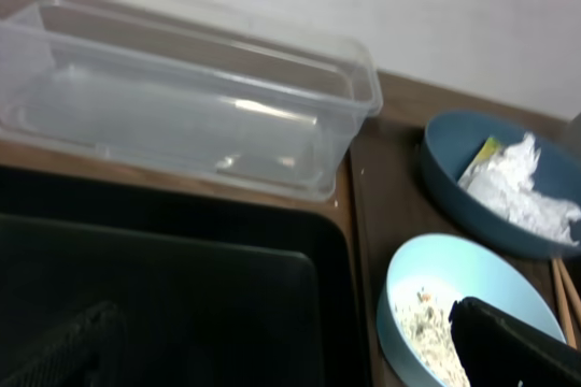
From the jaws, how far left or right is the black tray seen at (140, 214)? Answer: 0.103 m left
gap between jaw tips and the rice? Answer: ~0.194 m
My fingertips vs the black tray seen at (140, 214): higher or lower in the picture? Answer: lower
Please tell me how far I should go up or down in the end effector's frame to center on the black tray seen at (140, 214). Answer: 0.050 m down
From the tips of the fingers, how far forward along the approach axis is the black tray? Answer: ~0.146 m
